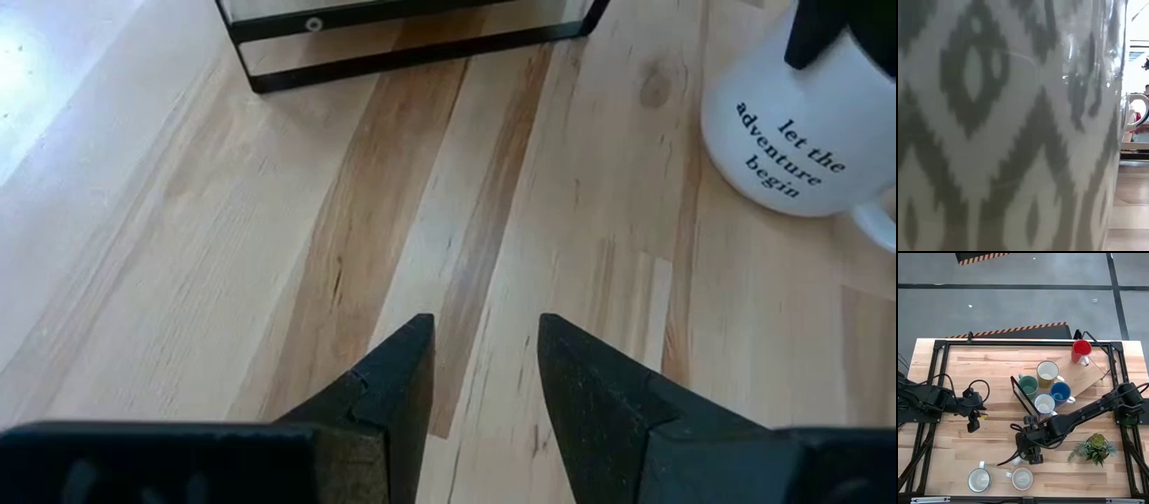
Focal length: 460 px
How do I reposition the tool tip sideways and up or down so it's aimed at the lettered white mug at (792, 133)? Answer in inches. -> right: 5.7 inches / up: 1.5 inches
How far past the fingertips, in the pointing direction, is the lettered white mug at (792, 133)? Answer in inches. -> 4.5 inches
